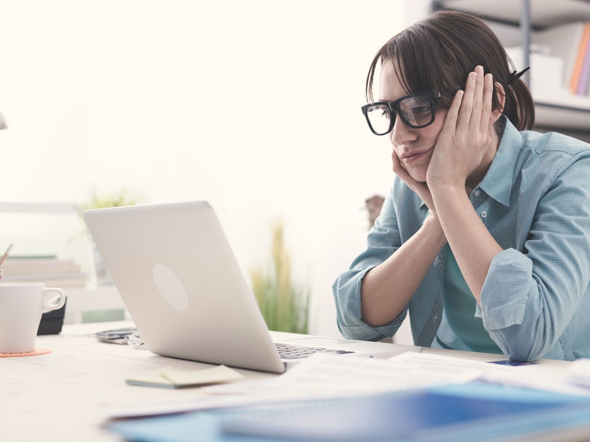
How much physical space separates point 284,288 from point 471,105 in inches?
63.8

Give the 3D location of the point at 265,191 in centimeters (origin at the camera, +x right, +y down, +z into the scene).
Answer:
(-12, -12, 275)

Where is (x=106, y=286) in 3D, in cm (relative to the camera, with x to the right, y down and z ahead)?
(-73, 26, 252)

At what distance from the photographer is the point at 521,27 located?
2.63 meters

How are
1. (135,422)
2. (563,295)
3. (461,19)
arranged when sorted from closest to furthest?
(135,422), (563,295), (461,19)

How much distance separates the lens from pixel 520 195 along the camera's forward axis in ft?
3.94

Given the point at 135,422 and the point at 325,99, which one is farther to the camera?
the point at 325,99

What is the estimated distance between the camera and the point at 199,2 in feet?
8.69

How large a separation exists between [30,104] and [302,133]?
111cm

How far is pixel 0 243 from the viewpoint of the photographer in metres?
2.51

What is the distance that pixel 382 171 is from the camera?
300 cm

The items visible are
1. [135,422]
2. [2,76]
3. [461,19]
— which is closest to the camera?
[135,422]

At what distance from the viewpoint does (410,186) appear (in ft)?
4.42

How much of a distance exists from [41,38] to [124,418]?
2385 mm

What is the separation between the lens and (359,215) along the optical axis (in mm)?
2912

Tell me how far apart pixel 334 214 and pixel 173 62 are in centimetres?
94

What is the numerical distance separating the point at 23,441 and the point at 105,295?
6.54 feet

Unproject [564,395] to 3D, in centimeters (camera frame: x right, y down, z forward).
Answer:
(22, 15, 54)

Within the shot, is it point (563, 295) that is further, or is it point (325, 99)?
point (325, 99)

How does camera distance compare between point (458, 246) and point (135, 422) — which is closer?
point (135, 422)

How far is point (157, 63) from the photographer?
2.58 metres

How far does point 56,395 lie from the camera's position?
28.3 inches

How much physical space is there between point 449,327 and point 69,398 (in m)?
0.89
